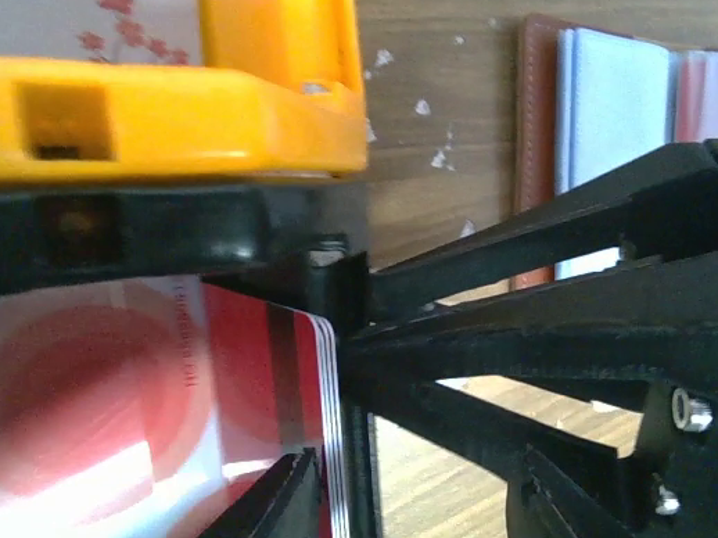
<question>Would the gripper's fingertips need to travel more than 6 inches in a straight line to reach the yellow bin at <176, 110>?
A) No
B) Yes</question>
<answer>A)</answer>
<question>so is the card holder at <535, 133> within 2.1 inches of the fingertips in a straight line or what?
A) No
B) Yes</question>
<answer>A)</answer>
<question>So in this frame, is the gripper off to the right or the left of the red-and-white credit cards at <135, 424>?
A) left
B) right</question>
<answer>B)</answer>
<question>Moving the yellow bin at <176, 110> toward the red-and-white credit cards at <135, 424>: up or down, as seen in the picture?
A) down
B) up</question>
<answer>A)</answer>
